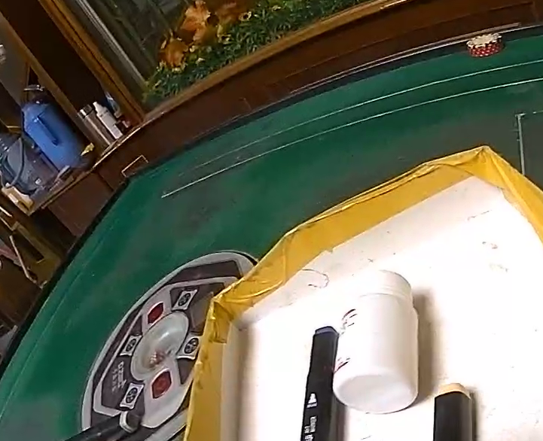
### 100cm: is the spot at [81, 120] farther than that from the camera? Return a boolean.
True

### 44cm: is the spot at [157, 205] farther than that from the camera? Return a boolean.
True

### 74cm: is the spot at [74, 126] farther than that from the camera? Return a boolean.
True

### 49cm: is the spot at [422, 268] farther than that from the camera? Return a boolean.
False

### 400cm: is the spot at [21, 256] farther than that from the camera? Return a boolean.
False

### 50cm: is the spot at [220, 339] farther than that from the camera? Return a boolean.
False

